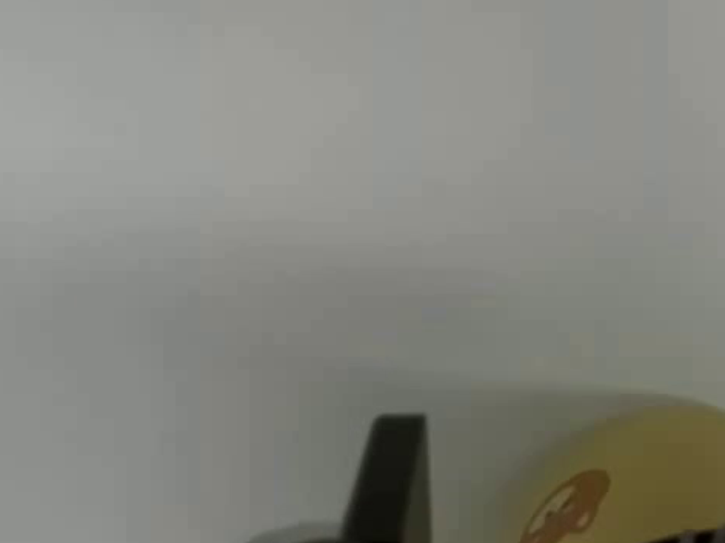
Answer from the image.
closest to cam between the surface at 638,477 and the surface at 220,257?
(A) the surface at 220,257 (B) the surface at 638,477
(B) the surface at 638,477
What's the camera's distance to the surface at 596,211?
(A) 36.4 cm (B) 25.2 cm
(B) 25.2 cm
Could you tell me how far apart the surface at 220,257 and the surface at 86,499 really are?
(A) 7.0 cm (B) 12.2 cm
(A) 7.0 cm
camera to the surface at 302,89 distance pls
(A) 105.2 cm (B) 41.0 cm (C) 25.6 cm (D) 65.7 cm
(C) 25.6 cm
Is the surface at 5,189 more than 20 cm from where the picture was taken?
(A) No (B) Yes
(B) Yes
Report the depth value at the surface at 86,499.
(A) 15.3 cm (B) 28.5 cm
(B) 28.5 cm
Can you tell how far the surface at 63,279 is from the camera?
(A) 56.7 cm (B) 27.3 cm (C) 19.0 cm (D) 39.4 cm
(B) 27.3 cm
